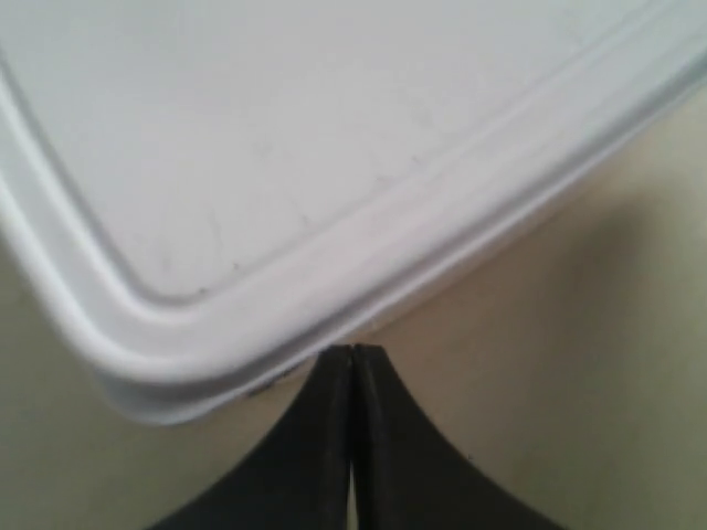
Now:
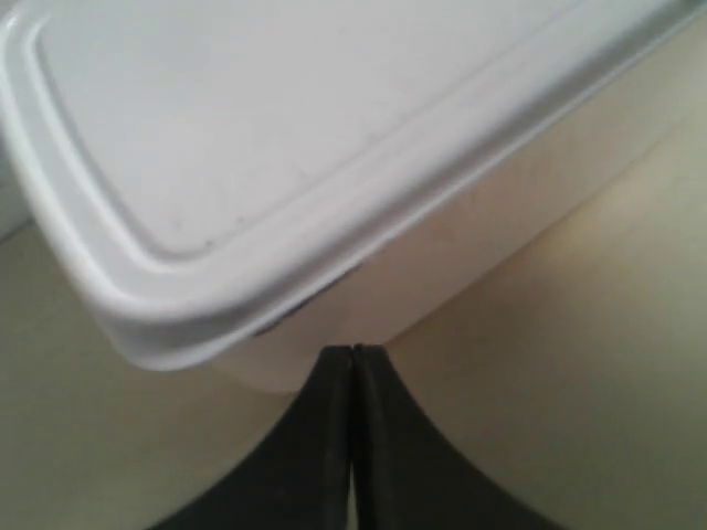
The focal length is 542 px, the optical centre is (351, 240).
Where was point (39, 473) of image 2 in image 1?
out of view
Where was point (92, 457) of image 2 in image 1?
out of view
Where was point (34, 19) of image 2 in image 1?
out of view
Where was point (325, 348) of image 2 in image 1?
on the gripper
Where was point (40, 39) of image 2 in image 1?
out of view
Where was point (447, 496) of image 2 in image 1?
on the gripper
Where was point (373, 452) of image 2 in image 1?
on the gripper
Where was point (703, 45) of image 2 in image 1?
out of view
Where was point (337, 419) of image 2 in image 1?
on the gripper
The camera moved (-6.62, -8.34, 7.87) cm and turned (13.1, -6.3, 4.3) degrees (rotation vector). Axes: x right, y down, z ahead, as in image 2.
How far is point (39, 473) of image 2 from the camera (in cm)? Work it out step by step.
Match in image 1: out of view, so can't triangulate
Estimated depth: about 15.1 cm
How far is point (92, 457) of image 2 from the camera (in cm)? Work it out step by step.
Match in image 1: out of view, so can't triangulate
Estimated depth: about 15.0 cm
